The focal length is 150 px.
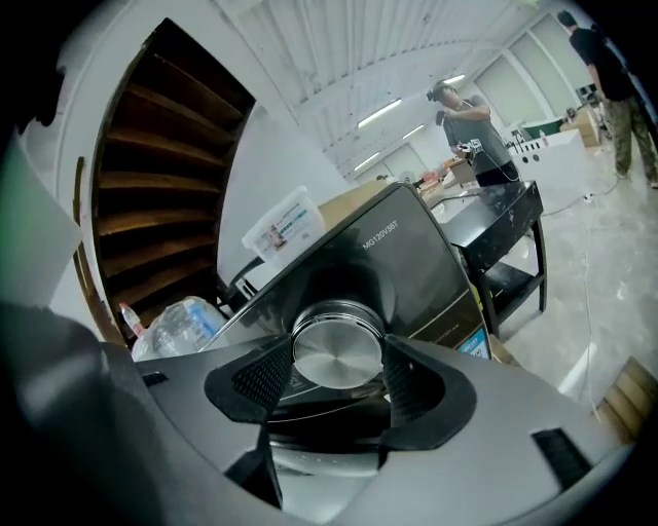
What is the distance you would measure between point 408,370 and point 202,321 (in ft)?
1.413

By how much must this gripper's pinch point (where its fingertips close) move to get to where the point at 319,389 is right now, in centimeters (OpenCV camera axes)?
(-0.7, 6.1, 0.8)

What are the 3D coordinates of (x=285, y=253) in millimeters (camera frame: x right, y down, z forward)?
(-93, -15, 283)

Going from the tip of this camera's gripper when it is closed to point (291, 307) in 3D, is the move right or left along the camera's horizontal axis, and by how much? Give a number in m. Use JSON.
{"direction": "left", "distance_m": 0.023}

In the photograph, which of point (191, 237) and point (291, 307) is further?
point (191, 237)

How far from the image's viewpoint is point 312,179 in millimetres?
1497

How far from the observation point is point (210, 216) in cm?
133.5

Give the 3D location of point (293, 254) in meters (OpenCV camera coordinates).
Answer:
(-0.077, -0.013, 0.283)

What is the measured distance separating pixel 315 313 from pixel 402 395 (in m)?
0.068

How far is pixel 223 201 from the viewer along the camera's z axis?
138.5 cm

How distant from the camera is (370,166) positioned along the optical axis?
5195mm

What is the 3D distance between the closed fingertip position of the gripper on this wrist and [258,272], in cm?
113.2

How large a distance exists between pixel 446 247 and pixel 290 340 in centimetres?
11.6

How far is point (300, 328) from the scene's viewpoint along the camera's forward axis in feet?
0.287

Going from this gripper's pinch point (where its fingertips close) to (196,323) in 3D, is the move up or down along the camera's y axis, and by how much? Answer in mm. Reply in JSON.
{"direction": "down", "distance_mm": 98}

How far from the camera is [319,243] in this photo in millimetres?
95

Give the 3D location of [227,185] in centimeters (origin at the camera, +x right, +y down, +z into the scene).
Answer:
(-113.1, -80.5, 135.3)

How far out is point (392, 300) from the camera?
0.321ft

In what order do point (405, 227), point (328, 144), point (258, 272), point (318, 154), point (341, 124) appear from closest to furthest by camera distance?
1. point (405, 227)
2. point (258, 272)
3. point (318, 154)
4. point (341, 124)
5. point (328, 144)

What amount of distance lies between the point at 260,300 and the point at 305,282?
0.126 feet

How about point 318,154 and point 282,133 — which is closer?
point 282,133

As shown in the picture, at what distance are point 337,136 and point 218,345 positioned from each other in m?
4.212

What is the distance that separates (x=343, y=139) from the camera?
3.278 meters

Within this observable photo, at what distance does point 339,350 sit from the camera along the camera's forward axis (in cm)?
8.6

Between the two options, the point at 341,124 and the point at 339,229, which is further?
the point at 341,124

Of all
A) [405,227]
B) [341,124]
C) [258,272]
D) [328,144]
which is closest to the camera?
[405,227]

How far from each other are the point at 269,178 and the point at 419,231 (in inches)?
67.76
